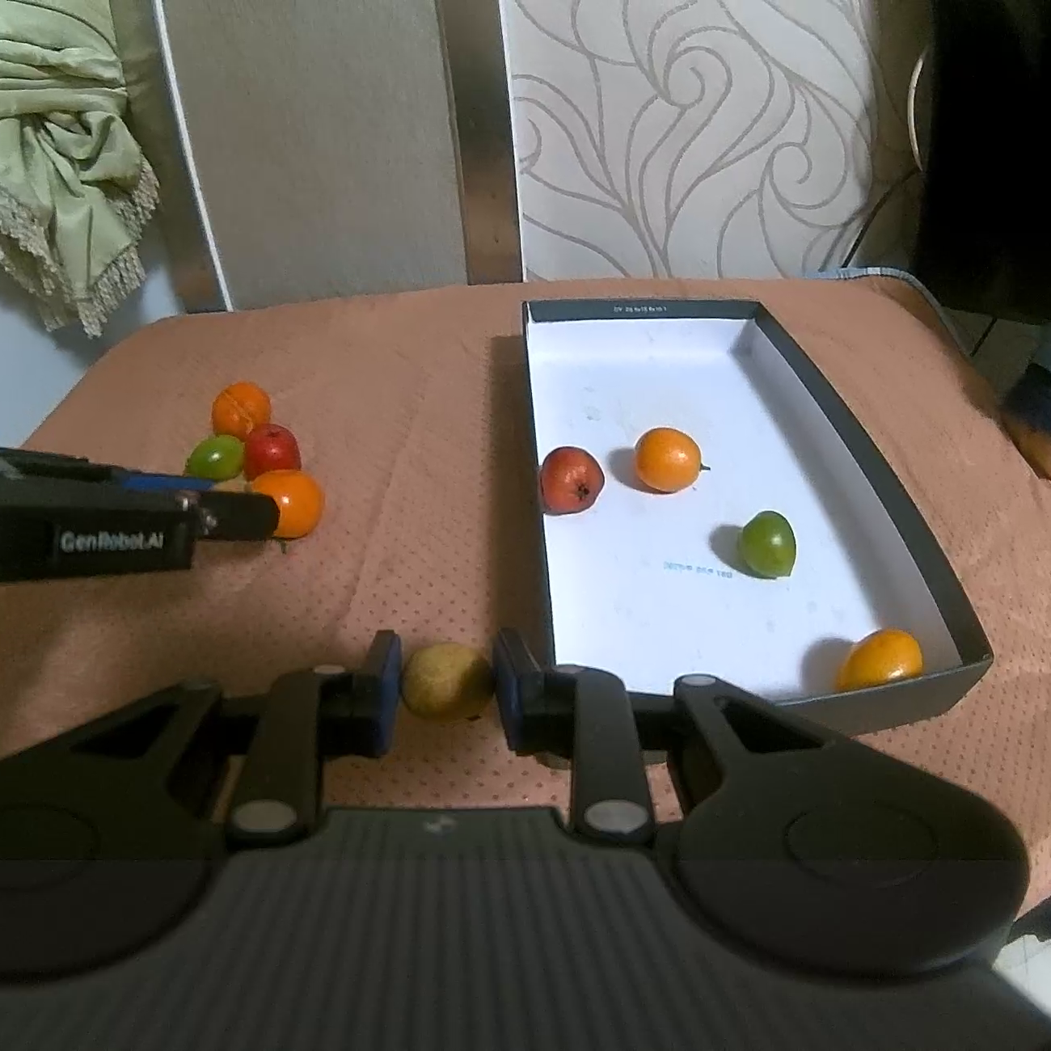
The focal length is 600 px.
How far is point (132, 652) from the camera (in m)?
0.250
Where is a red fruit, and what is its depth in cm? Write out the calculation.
Pixel: (569, 472)
Endpoints: (572, 447), (572, 512)
Span in the image = 512 − 447 = 65 px
Actual span ≈ 3.1 cm
Distance from the camera = focal length × actual span / span in the image = 600 × 3.1 / 65 = 28.6 cm
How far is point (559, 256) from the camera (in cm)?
62.9
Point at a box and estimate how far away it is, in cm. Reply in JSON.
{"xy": [650, 593], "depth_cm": 24.7}
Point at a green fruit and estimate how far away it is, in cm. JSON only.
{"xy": [766, 545], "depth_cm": 23.2}
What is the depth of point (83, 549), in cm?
13.5
